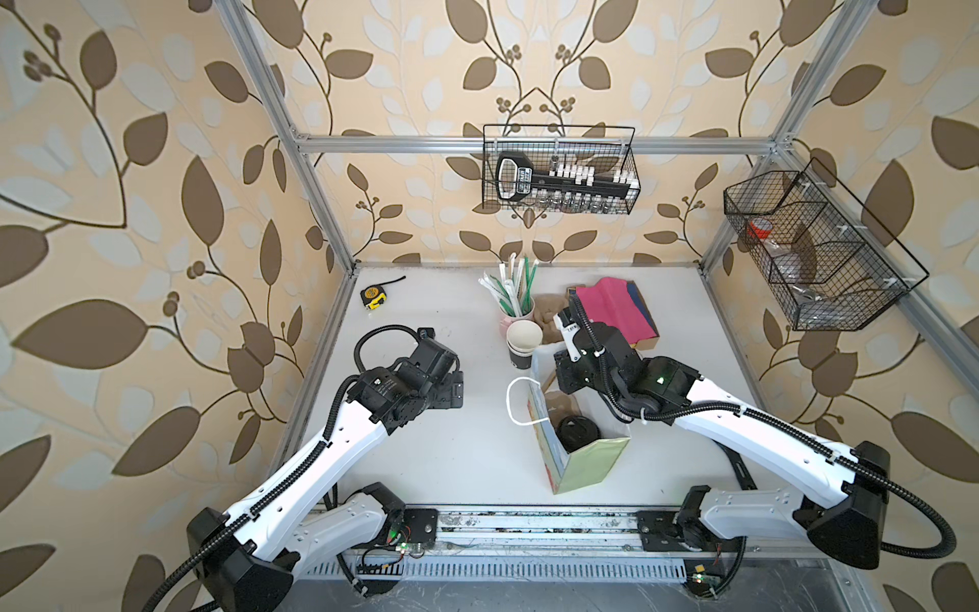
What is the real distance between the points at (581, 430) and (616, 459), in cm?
8.4
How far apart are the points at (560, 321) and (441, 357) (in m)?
0.22
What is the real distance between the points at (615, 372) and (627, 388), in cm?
3.4
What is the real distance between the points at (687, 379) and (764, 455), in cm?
11.9
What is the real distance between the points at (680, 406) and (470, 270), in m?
0.85
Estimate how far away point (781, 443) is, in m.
0.44
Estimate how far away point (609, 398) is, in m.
0.55
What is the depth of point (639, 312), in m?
1.05
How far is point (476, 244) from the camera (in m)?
1.20
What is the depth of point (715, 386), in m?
0.50
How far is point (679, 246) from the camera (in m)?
1.20
